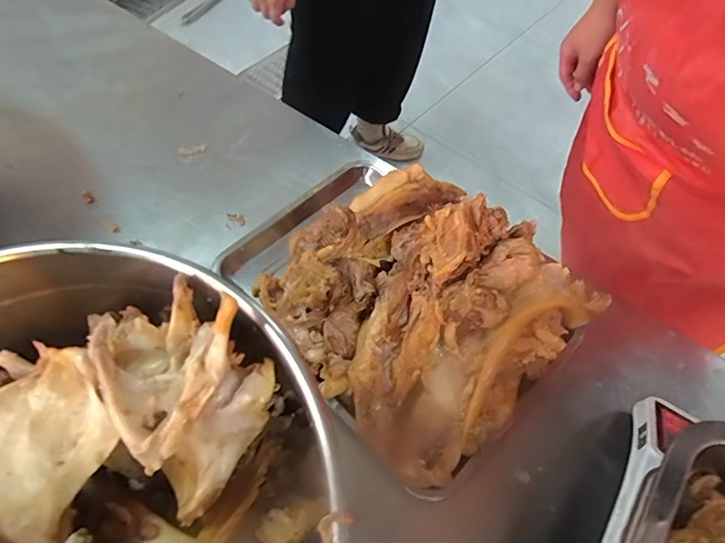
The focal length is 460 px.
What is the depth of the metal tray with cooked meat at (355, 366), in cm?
45.8
